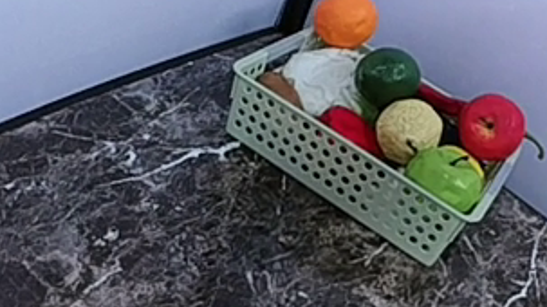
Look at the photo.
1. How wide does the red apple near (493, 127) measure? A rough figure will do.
I'd say 7 centimeters.
